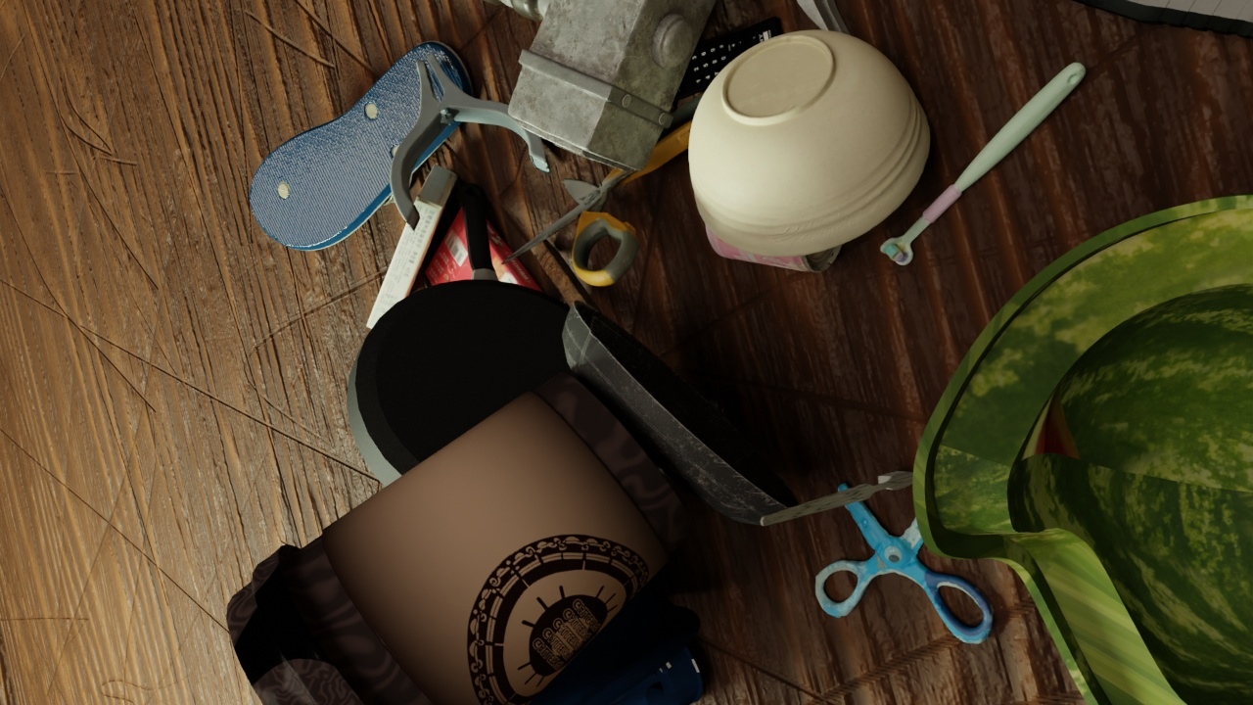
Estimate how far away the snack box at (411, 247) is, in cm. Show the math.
Opposite edges: (437, 165), (371, 328)
Physical size parallel to the image plane: about 16.7 cm
Size in the image = sqrt((437 - 371)^2 + (328 - 165)^2) = 176 px
Focal length: about 900 px
Distance = focal length * physical size / size in the image = 900 * 16.7 / 176 = 85.4 cm
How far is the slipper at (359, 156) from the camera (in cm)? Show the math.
Opposite edges: (262, 229), (470, 77)
Physical size parallel to the image plane: about 25.5 cm
Size in the image = sqrt((470 - 262)^2 + (229 - 77)^2) = 258 px
Distance = focal length * physical size / size in the image = 900 * 25.5 / 258 = 89.0 cm
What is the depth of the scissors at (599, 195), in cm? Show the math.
Opposite edges: (699, 94), (570, 268)
Physical size parallel to the image plane: about 15.8 cm
Size in the image = sqrt((699 - 570)^2 + (268 - 94)^2) = 217 px
Distance = focal length * physical size / size in the image = 900 * 15.8 / 217 = 65.5 cm
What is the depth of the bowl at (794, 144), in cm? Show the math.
Opposite edges: (689, 143), (931, 143)
Physical size parallel to the image plane: about 14.6 cm
Size in the image = 931 - 689 = 242 px
Distance = focal length * physical size / size in the image = 900 * 14.6 / 242 = 54.3 cm
